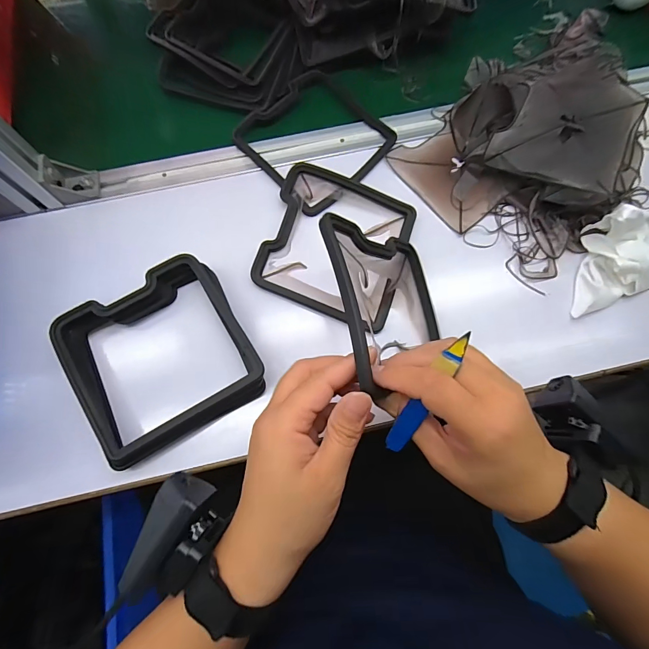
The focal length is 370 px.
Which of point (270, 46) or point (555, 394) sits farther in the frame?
point (270, 46)

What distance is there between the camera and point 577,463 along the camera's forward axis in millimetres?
237

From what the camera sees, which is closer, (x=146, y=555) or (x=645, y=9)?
(x=146, y=555)

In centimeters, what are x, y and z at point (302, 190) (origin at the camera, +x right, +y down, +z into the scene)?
(-2.4, -14.7, 40.1)

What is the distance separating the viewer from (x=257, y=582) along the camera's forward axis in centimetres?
20.5

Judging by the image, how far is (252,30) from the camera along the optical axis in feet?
1.541

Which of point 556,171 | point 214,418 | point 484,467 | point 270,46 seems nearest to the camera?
point 484,467

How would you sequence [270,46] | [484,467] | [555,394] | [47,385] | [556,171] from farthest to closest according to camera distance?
[270,46] → [47,385] → [556,171] → [555,394] → [484,467]

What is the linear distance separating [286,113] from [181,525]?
0.431 meters

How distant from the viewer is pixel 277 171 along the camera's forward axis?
1.341 feet

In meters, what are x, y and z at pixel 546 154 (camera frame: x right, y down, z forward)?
(0.224, -0.172, 0.370)

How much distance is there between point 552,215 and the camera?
380mm

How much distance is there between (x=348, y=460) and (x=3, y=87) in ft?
1.890

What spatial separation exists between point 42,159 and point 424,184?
0.402 metres

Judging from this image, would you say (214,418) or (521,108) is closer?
(214,418)

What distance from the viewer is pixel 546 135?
367 millimetres

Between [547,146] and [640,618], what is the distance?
1.293 feet

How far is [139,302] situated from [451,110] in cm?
40.8

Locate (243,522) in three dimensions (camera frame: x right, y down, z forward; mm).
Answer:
(-49, 120, 222)

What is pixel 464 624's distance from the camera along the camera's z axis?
0.215 metres

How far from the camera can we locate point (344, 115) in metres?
0.438

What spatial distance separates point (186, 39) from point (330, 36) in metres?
0.179

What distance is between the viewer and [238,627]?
203mm
